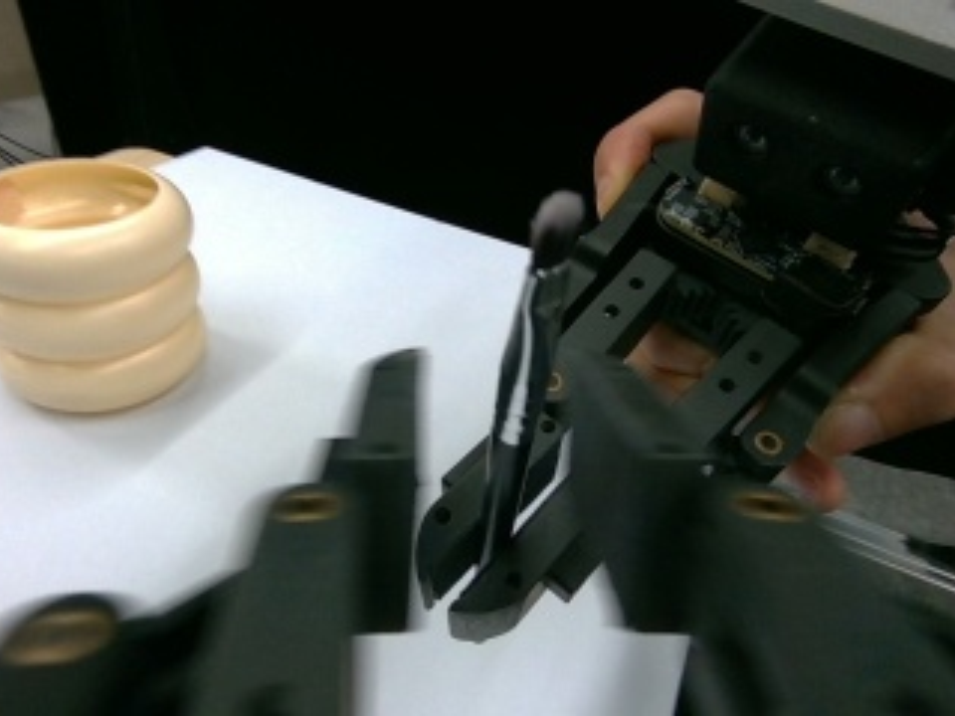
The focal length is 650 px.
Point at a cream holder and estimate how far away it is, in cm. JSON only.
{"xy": [70, 231], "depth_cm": 26.9}
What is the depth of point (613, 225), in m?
0.166
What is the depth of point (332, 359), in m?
0.381
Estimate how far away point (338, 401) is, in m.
0.354
